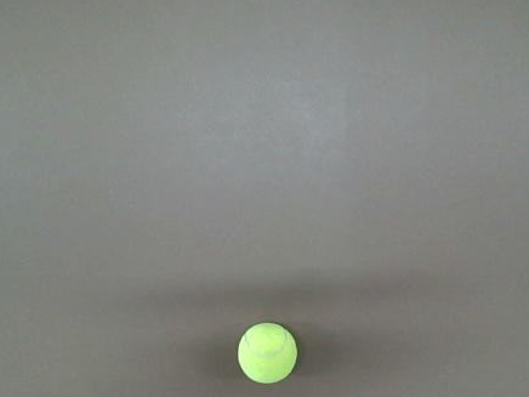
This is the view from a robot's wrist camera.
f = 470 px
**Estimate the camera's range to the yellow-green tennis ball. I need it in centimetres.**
approximately 49 cm

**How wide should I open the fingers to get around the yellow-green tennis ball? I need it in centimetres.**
approximately 6 cm

